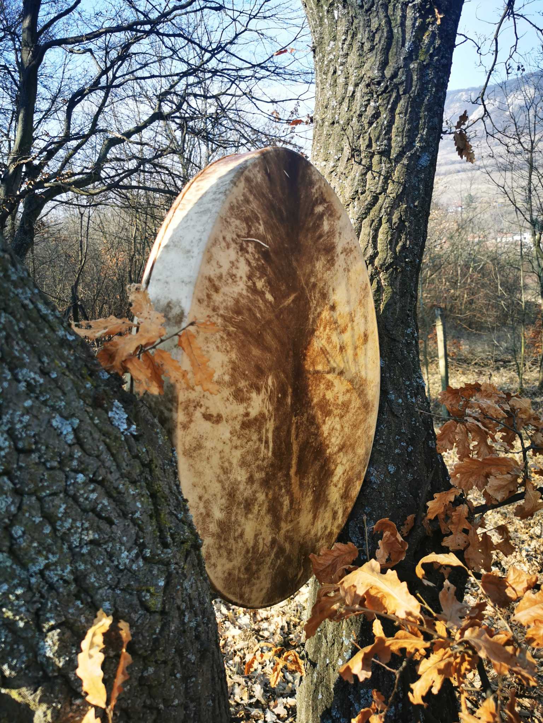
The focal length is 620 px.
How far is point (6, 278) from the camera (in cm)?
53.7
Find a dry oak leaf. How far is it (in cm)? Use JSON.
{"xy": [93, 660], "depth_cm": 51.6}
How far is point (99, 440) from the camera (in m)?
0.57
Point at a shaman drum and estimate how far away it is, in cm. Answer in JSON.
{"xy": [266, 368], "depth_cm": 79.4}
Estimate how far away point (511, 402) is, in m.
0.97
